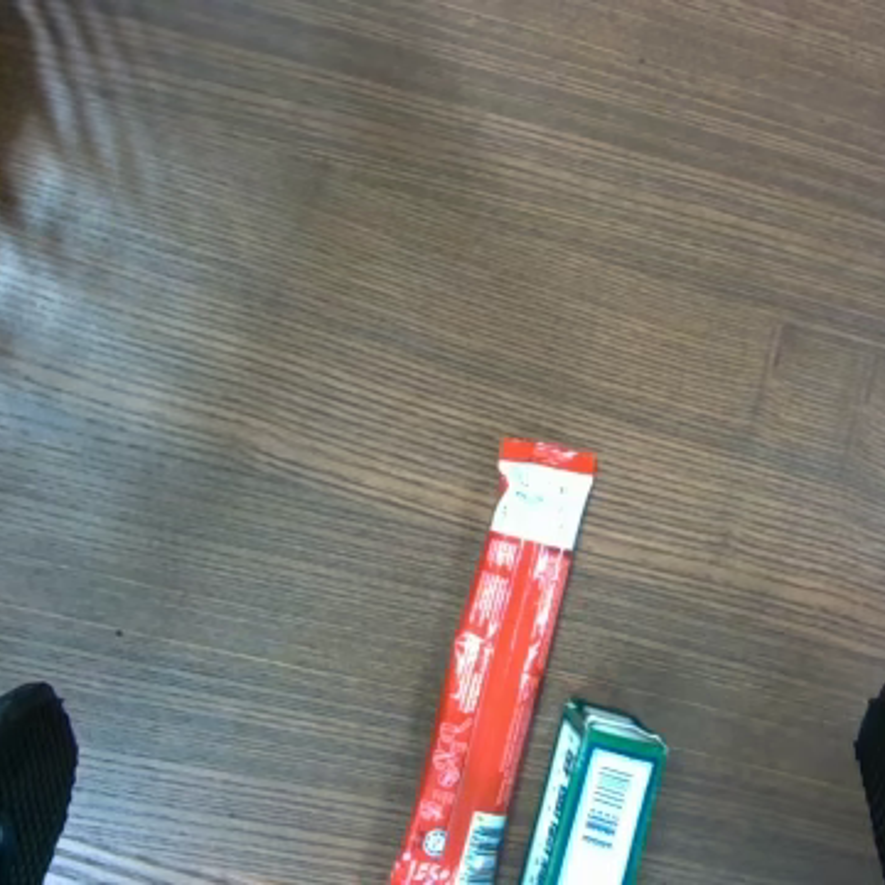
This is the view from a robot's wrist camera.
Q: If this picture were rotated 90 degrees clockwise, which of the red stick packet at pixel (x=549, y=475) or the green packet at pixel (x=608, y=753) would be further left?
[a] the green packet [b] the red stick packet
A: a
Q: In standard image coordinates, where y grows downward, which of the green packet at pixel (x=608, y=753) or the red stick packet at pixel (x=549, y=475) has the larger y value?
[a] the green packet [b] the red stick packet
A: a
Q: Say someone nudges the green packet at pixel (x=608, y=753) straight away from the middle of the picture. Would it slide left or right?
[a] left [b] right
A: b
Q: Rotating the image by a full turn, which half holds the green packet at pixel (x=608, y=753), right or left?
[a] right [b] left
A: a
